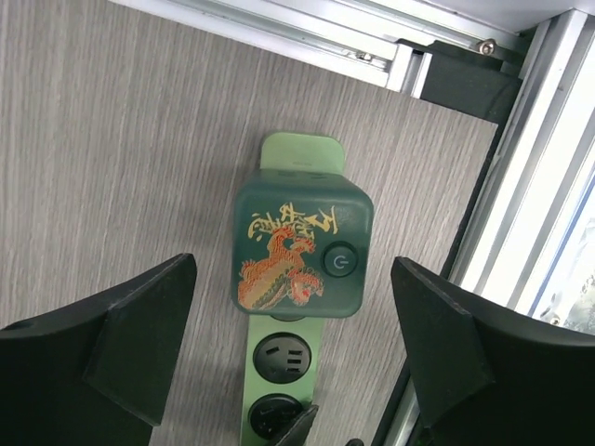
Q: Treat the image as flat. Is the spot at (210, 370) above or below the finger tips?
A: below
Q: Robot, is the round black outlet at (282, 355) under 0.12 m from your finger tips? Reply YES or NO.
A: YES
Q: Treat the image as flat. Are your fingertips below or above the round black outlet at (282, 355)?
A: above
